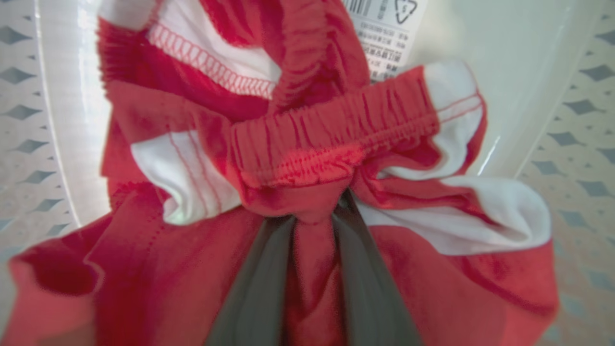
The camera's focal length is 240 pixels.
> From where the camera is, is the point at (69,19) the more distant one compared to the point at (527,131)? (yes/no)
no
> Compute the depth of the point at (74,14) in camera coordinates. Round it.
Looks like 7 centimetres.
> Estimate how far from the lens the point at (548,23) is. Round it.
It's about 9 centimetres away.
